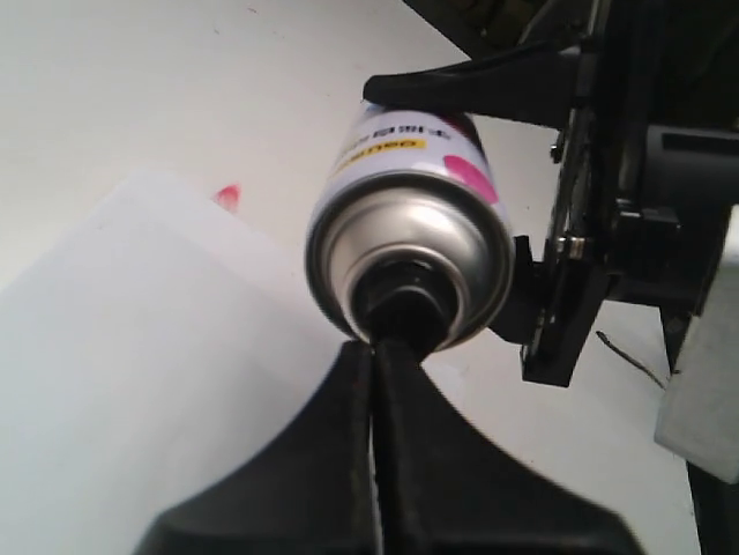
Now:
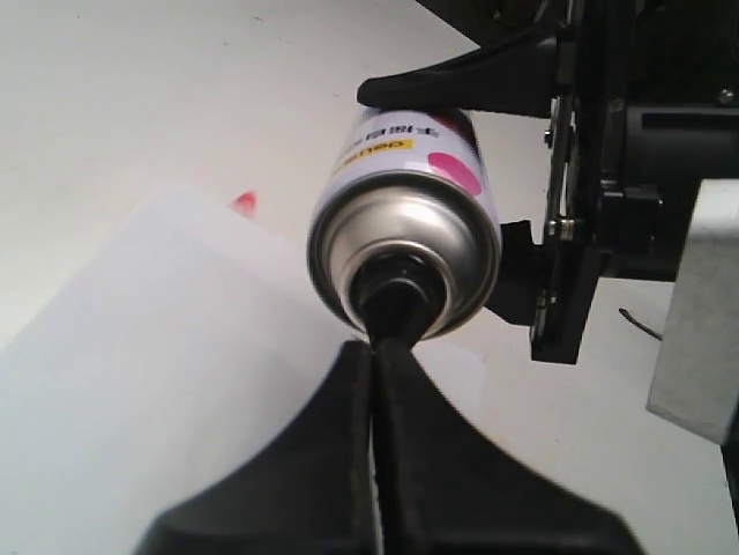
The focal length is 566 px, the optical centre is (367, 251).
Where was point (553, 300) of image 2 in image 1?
[553, 319]
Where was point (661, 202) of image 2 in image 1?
[679, 227]
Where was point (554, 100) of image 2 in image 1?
[572, 112]
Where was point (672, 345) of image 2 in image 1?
[692, 376]
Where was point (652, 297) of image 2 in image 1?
[629, 322]
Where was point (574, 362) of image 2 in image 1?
[567, 385]
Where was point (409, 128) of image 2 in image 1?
[420, 129]
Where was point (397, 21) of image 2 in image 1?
[392, 26]
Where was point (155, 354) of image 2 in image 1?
[125, 351]
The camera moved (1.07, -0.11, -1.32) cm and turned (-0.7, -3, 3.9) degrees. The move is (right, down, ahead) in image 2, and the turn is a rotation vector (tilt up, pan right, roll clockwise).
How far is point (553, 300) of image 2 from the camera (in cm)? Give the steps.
In image 1: (553, 319)
Lens distortion: small
Corrected for the turn = (553, 319) rotated by (0.7, 3, -3.9) degrees = (590, 299)
Disparity in x = 590 - 553 = 37 px
Pixels from centre = 590 - 367 = 223 px
Depth = (focal length · move right - pixels from centre · move ahead) / disparity = (566 · 1.07 - 223 · (-1.32)) / 37 = (605.62 - (-294.36)) / 37 = 899.98 / 37 = 24.3 cm
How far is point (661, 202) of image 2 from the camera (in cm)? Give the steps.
In image 1: (679, 227)
Lens distortion: small
Corrected for the turn = (679, 227) rotated by (0.7, 3, -3.9) degrees = (716, 196)
Disparity in x = 716 - 661 = 55 px
Pixels from centre = 716 - 367 = 349 px
Depth = (focal length · move right - pixels from centre · move ahead) / disparity = (566 · 1.07 - 349 · (-1.32)) / 55 = (605.62 - (-460.68)) / 55 = 1066.3 / 55 = 19.4 cm
